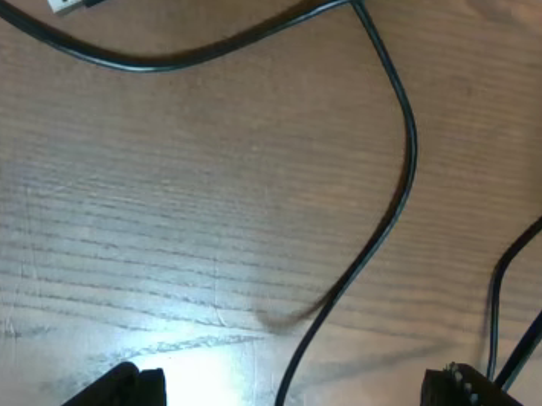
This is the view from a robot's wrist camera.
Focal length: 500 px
Roughly how far is the spot at pixel (69, 38) from the spot at pixel (287, 290) in the actual scene in mm? Return JSON. Answer: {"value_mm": 156}
Estimate depth: the spot at pixel (5, 281). (in mm) Return JSON. Answer: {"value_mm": 232}
distance the spot at pixel (419, 301) and the spot at pixel (5, 281)
(in mm) Return JSON. Answer: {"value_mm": 213}
Quick one: depth of the spot at pixel (280, 141) in mm? Return JSON. Answer: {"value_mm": 243}
From the viewpoint of this shot, is the spot at pixel (419, 301) under 140 mm away? Return JSON. Answer: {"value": false}
How far from the spot at pixel (280, 141) is the spot at pixel (29, 364) in mm? Return JSON. Answer: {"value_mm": 162}
